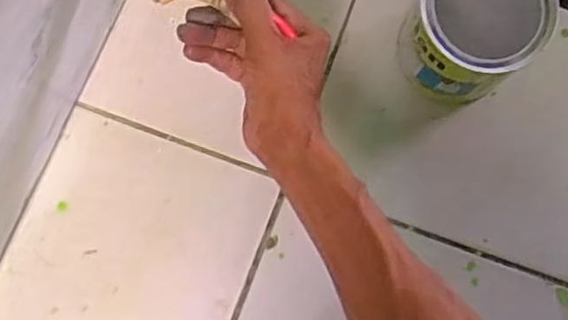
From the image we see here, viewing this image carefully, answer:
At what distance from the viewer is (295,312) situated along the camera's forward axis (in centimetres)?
57.0

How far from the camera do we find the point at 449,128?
0.58 metres

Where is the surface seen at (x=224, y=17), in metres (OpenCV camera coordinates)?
(-0.043, -0.102, 0.465)

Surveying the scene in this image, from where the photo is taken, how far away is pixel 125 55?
59.5 cm

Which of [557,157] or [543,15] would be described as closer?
[543,15]

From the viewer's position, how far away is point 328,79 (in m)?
0.60

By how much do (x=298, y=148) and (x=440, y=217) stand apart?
0.22 metres

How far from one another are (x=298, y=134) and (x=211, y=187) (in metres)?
0.19

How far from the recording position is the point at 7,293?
1.908 feet

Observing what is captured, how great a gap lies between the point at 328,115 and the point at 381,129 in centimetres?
5.1

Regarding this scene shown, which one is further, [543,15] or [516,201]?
[516,201]

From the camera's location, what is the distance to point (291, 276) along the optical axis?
57.7cm

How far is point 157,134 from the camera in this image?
1.964ft

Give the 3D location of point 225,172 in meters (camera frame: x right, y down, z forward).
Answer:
(-0.052, 0.011, 0.594)

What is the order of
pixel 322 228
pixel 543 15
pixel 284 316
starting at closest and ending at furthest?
1. pixel 322 228
2. pixel 543 15
3. pixel 284 316

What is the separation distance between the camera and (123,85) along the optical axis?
599mm

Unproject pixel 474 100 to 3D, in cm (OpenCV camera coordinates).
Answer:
(17.3, -5.4, 58.1)

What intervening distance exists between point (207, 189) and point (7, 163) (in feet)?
0.54

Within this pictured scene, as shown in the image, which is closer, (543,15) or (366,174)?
(543,15)

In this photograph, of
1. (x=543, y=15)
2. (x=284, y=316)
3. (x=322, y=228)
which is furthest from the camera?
(x=284, y=316)

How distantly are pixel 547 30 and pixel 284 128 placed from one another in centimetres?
22.2

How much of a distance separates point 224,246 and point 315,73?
214mm

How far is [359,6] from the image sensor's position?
0.61 metres
